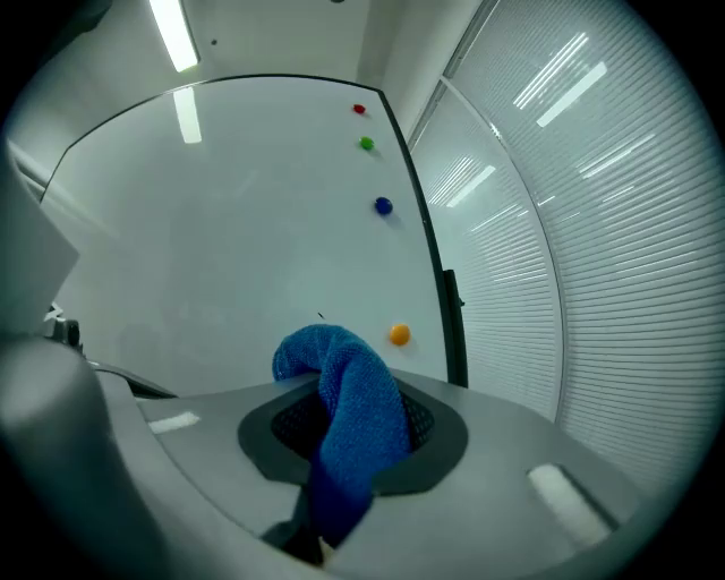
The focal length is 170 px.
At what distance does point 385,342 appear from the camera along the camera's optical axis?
22.8 centimetres

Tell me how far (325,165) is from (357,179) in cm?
5.6

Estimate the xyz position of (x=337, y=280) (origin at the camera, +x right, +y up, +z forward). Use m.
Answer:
(-0.035, 0.011, 0.226)

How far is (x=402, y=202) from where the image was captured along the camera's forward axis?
268mm

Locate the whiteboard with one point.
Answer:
[225,225]

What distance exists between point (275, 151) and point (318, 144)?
0.074 metres

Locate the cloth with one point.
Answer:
(354,390)

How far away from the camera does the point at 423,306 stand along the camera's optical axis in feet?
0.816

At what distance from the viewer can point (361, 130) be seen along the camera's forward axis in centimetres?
27.3

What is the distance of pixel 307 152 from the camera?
23.1cm

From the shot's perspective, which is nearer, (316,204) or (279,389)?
(279,389)

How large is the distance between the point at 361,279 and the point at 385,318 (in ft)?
0.210

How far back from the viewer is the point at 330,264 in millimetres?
226

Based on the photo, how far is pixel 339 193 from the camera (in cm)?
23.9

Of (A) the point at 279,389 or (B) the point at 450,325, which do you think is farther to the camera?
(B) the point at 450,325

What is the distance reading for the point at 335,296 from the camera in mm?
223

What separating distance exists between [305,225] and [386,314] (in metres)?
0.168

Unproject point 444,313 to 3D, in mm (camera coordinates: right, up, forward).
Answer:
(128, -39, 254)
